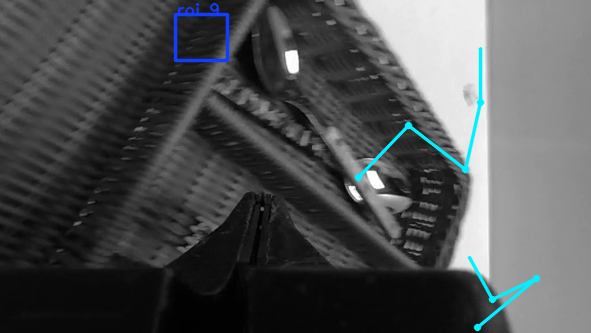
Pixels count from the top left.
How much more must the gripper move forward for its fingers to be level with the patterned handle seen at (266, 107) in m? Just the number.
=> 0.103
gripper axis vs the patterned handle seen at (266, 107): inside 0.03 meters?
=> Nope.
